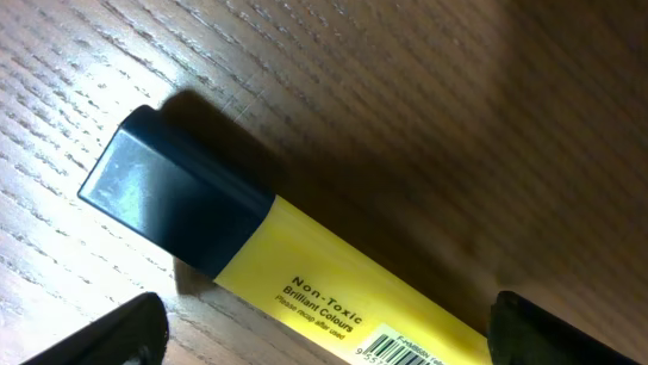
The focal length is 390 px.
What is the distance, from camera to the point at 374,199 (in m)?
0.097

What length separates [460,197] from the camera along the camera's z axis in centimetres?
9.7

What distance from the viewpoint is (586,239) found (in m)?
0.102

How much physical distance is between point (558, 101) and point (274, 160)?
6.8 cm

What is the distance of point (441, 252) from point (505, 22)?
0.057m

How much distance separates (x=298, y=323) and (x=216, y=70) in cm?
6.1

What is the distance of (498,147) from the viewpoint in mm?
93

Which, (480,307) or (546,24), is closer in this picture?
(546,24)

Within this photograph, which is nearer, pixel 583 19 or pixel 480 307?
pixel 583 19

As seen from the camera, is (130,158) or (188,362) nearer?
(130,158)

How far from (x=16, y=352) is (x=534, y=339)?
0.453 ft

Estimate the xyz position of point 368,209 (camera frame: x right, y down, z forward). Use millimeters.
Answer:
(11, 7, 98)

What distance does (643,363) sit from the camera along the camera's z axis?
0.386 ft

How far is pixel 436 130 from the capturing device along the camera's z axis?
91 mm

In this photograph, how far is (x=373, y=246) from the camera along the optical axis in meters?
0.102

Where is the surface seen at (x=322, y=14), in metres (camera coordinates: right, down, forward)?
(0.000, -0.035, 0.081)

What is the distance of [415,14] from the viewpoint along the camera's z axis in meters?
0.081

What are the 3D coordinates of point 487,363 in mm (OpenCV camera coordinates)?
(42, 47, 99)

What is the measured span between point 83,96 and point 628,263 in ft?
0.476

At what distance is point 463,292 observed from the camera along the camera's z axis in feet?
0.352
